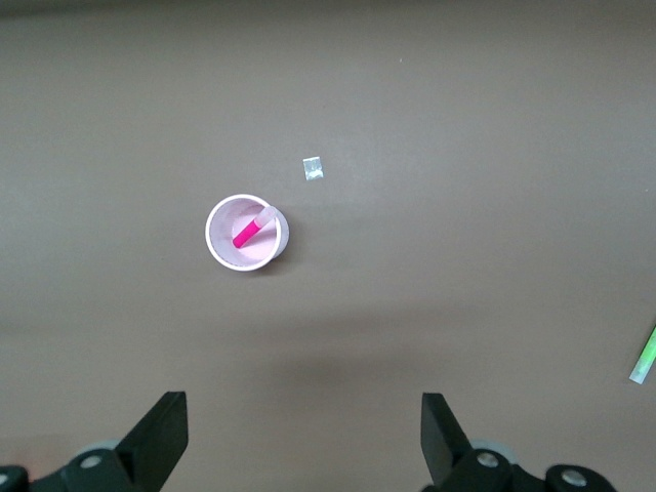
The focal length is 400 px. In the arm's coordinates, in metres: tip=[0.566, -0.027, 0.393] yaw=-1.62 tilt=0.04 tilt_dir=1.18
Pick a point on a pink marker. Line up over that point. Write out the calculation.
Pink marker: at (268, 214)
Going straight down, the gripper lands at: (335, 273)
Offset right in the image ≈ -0.083 m
Offset up in the image ≈ 0.084 m
Image right, in the arm's axes = (cos(yaw), sin(yaw)) = (cos(-1.62), sin(-1.62)) = (-0.049, -0.999)
Image up, in the arm's axes = (-sin(yaw), cos(yaw)) = (0.999, -0.049)
Move = offset right × image right + offset up × image up = -0.083 × (-0.049, -0.999) + 0.084 × (0.999, -0.049) = (0.088, 0.079) m
Goal = tip + move = (0.566, -0.027) + (0.088, 0.079) = (0.654, 0.052) m
Distance to move = √(0.088² + 0.079²) = 0.118 m
Lined up before moving (within 0.02 m)? 0.118 ≥ 0.02, so no
